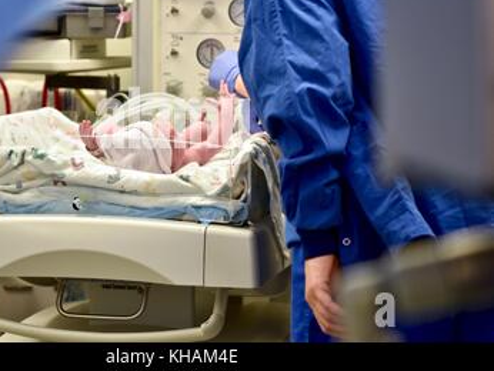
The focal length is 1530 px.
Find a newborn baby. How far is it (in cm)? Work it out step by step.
Pixel: (162, 140)
Edges: (89, 150), (232, 130)
Apparent size = sqrt((232 - 89)^2 + (150 - 130)^2) = 144 px
Real size ≈ 29.9 cm
Depth = focal length * real size / apparent size = 1530 * 29.9 / 144 = 317.7 cm
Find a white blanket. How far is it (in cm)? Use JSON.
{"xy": [72, 163], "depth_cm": 311.5}
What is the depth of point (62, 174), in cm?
310.1
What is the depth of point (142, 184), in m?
3.065
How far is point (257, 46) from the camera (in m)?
2.499
